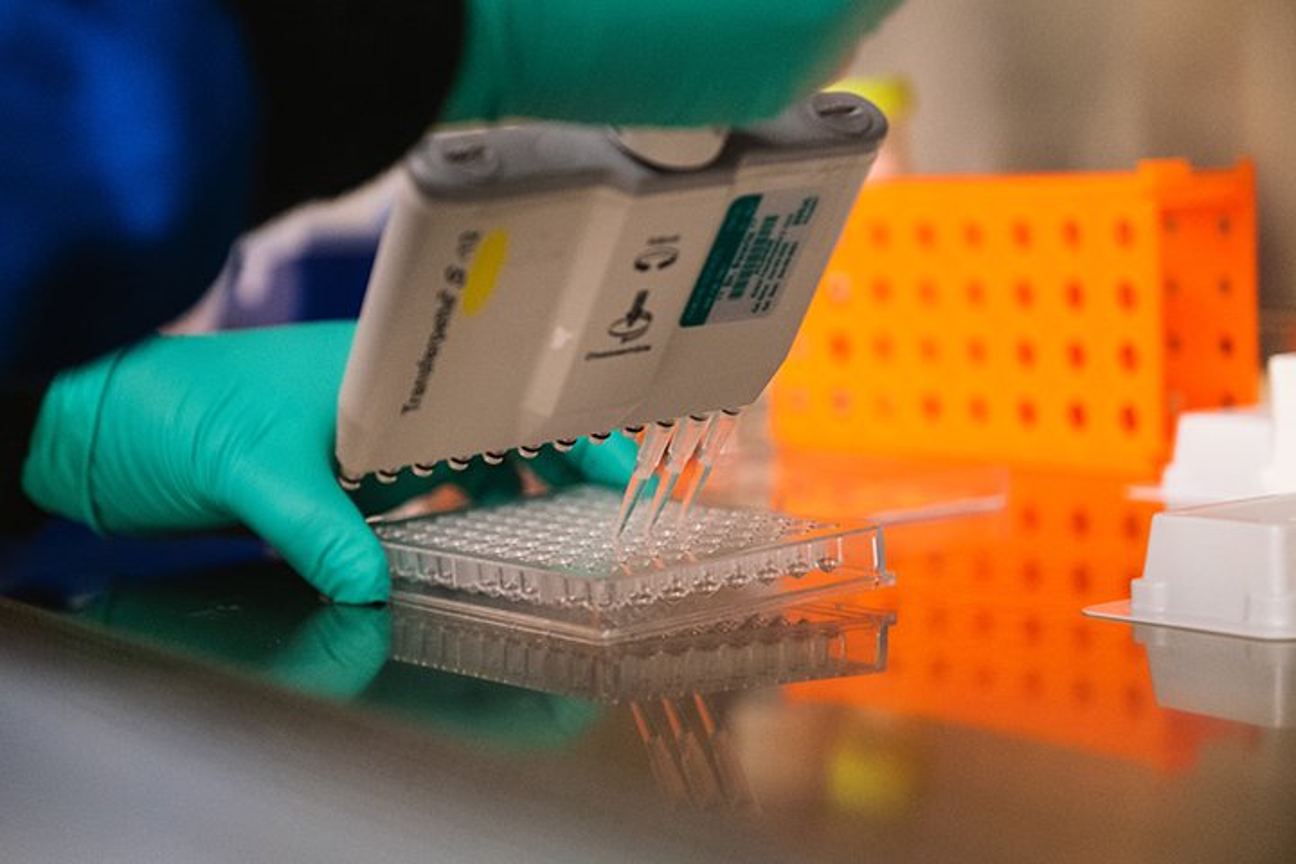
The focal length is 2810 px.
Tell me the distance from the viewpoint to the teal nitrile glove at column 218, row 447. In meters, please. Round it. about 0.77 m
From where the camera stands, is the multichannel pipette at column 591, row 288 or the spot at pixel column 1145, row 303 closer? the multichannel pipette at column 591, row 288
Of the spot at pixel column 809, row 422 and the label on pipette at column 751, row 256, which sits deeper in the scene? the spot at pixel column 809, row 422
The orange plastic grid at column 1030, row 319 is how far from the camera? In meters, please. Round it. about 0.95 m
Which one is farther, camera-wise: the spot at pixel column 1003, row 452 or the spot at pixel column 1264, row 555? the spot at pixel column 1003, row 452
